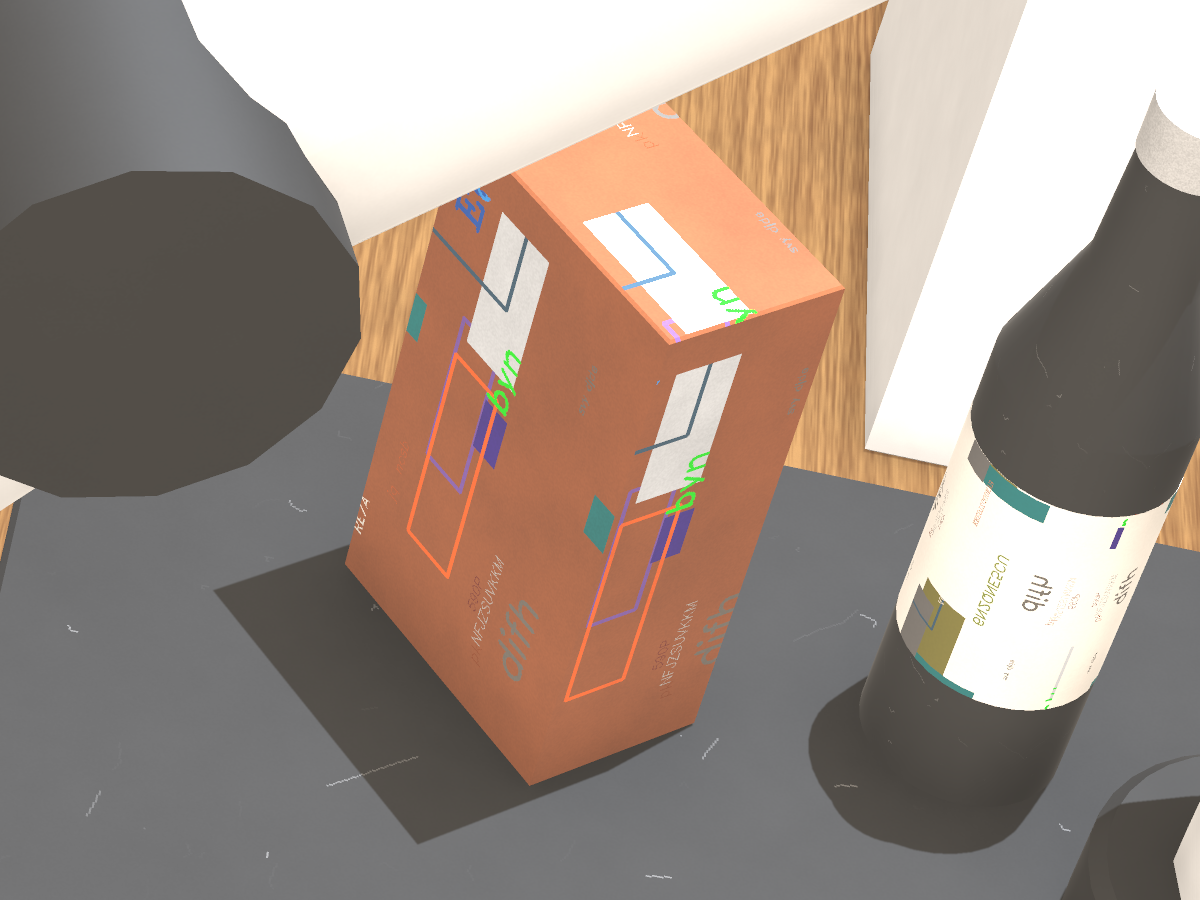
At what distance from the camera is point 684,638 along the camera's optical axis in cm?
121.0

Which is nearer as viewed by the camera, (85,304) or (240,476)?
(85,304)

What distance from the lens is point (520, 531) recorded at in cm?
118.3

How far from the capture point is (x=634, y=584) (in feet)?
3.854

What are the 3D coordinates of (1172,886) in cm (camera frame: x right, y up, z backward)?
(15.4, -11.8, -119.2)

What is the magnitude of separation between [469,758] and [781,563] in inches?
5.30

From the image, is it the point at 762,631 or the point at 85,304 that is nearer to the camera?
the point at 85,304

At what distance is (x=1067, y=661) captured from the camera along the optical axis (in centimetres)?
121.2

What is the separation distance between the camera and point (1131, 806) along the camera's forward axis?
1.211 metres

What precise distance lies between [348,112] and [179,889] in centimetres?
37.8

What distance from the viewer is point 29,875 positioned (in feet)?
3.775

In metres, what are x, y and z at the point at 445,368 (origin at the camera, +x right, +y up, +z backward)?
(-0.042, 0.022, -1.191)

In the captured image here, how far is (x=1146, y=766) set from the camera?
127.6cm

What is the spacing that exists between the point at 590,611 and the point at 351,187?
0.347 metres

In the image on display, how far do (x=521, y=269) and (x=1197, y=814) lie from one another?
0.767 feet

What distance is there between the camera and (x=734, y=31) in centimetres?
85.0

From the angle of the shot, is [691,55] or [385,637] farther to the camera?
[385,637]
